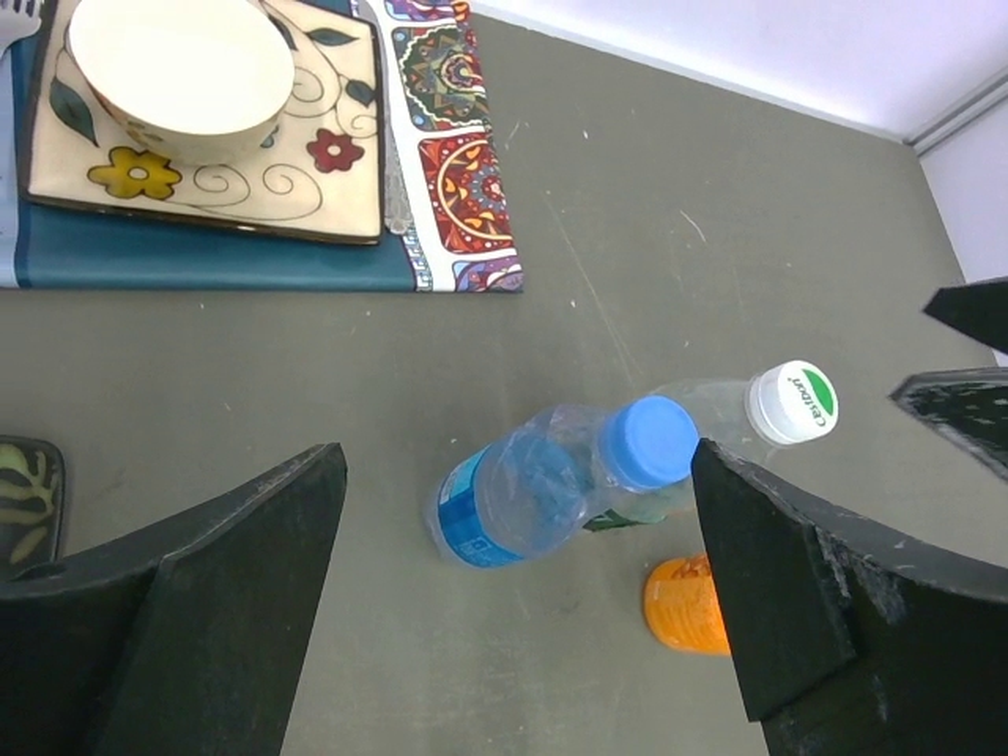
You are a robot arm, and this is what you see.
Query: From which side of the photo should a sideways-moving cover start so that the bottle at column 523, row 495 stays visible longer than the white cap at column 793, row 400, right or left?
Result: right
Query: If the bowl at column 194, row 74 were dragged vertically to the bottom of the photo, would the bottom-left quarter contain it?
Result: yes
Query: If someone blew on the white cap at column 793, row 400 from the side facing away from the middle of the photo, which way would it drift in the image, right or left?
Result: left
